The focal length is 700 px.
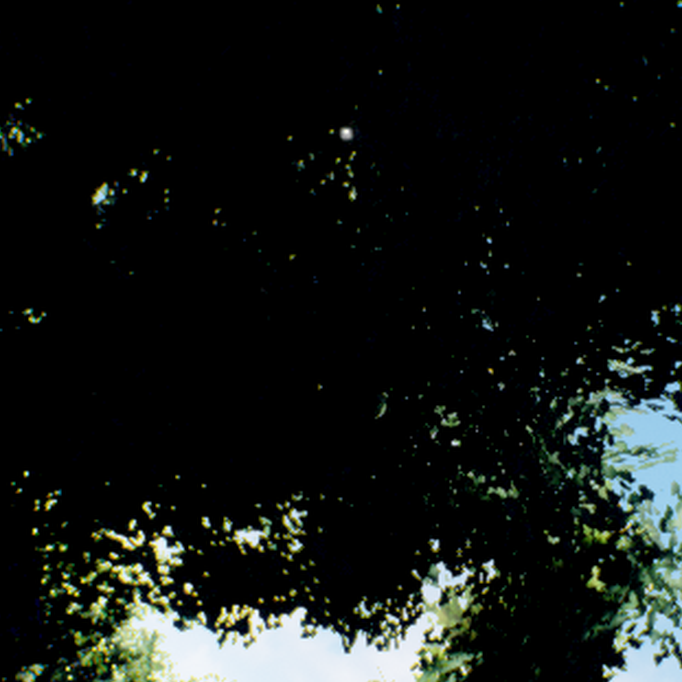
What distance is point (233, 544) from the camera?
758 inches

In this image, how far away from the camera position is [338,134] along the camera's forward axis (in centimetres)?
2577

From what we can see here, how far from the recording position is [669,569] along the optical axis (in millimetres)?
16765

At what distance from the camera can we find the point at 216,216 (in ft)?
61.3
